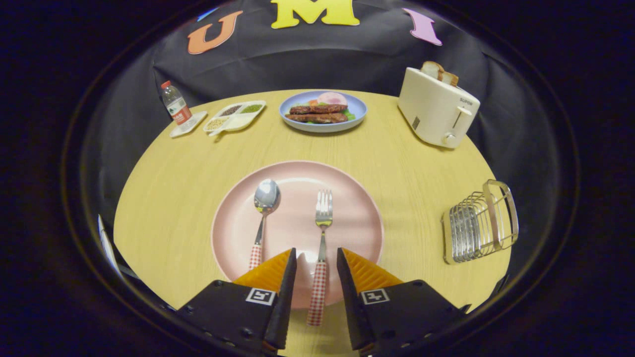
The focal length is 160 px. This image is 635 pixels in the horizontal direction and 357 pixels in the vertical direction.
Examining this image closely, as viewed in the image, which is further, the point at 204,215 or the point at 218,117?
the point at 218,117

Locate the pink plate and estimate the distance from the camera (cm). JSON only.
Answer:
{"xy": [347, 208], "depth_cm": 20.2}

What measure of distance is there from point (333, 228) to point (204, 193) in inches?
8.60

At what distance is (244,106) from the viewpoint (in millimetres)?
380

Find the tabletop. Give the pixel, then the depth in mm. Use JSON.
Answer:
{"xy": [412, 164], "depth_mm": 265}

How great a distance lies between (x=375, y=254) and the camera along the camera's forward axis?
151mm

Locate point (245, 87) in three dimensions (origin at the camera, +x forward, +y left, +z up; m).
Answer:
(0.512, 0.328, 0.467)

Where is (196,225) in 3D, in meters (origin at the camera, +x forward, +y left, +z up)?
(0.179, 0.191, -0.077)

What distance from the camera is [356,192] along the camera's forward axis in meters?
0.20

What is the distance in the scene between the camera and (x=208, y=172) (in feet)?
0.81

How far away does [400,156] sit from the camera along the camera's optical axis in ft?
0.91

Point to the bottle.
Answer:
[175, 105]

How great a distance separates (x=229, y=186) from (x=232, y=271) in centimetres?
15.4

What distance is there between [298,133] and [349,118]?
122 millimetres

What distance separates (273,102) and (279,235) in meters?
0.43

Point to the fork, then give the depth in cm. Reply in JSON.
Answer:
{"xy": [323, 232], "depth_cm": 18.1}

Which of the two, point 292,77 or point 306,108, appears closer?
point 306,108

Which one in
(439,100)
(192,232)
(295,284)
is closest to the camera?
(295,284)

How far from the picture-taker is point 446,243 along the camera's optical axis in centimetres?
15.8

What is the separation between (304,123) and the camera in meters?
0.28

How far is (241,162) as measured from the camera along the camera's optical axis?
10.34 inches
